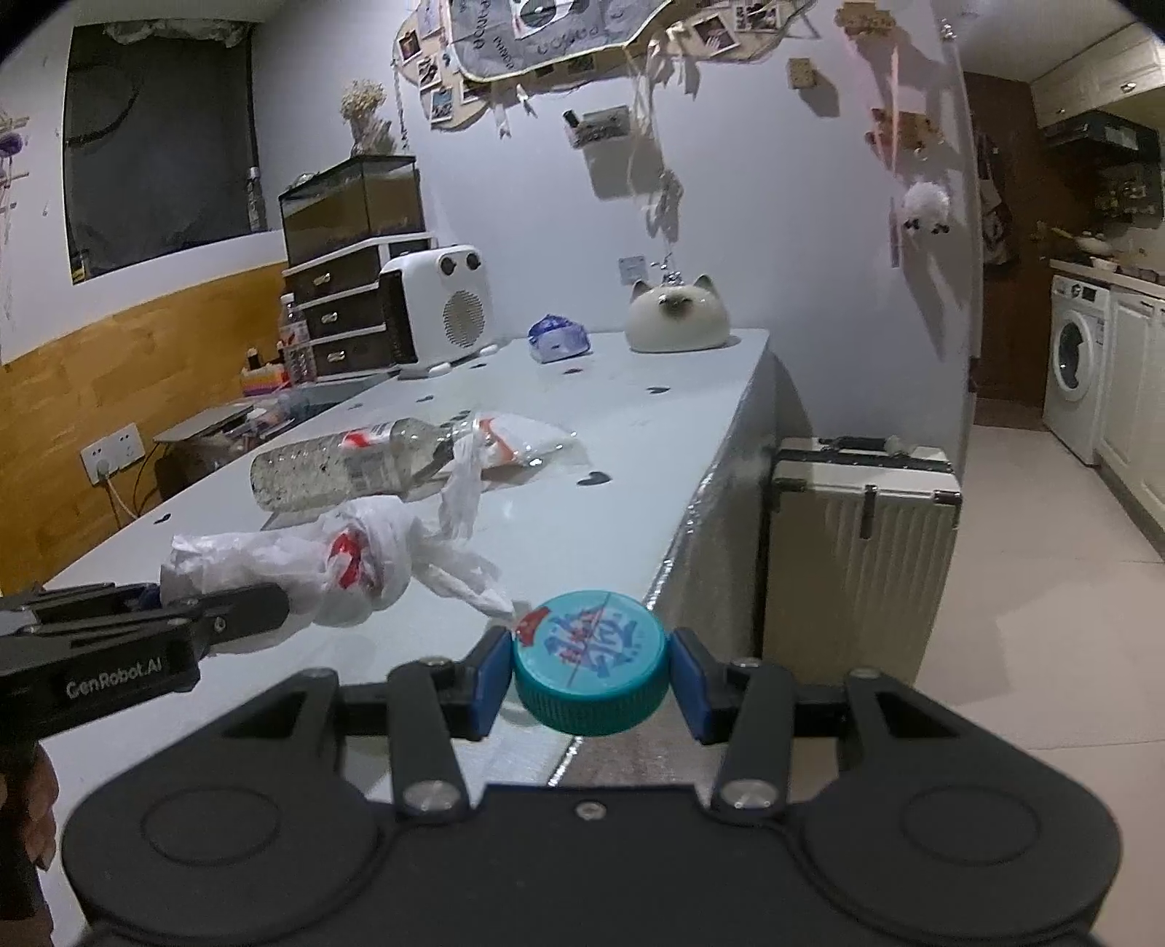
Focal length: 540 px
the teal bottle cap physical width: 3.5 cm.
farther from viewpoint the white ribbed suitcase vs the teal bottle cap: The white ribbed suitcase.
